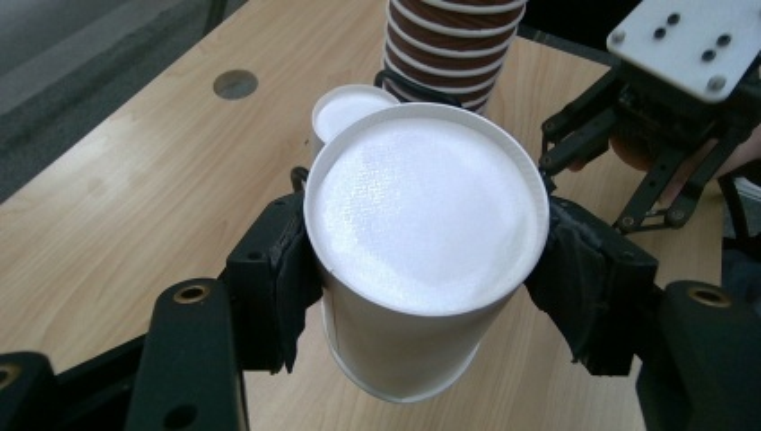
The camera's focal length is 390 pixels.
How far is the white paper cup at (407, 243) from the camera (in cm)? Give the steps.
Actual size ≈ 4.6 cm
Edge pixels: (308, 177), (501, 305)
Apparent size = √((501 - 308)² + (305 - 177)²) = 232 px
Distance from the camera = focal length · actual size / apparent size = 390 · 4.6 / 232 = 7.7 cm
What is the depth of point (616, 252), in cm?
7.0
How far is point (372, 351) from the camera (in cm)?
9.2
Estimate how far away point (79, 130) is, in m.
1.214
